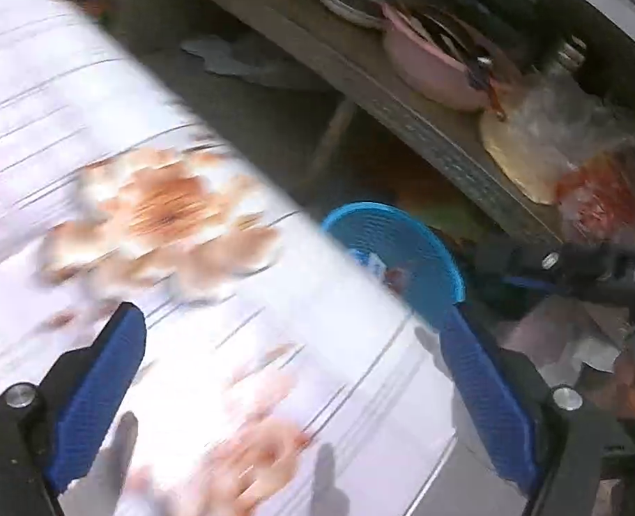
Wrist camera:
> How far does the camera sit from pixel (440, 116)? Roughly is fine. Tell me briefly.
Close to 644 millimetres.
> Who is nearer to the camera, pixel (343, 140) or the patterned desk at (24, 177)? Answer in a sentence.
The nearer one is the patterned desk at (24, 177).
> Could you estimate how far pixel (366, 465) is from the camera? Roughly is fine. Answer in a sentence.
I'd say 193 millimetres.
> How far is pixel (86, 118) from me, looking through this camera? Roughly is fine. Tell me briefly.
Somewhere near 246 millimetres.
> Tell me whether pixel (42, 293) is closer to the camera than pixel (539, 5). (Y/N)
Y.
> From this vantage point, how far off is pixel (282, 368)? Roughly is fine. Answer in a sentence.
It's 207 millimetres away.
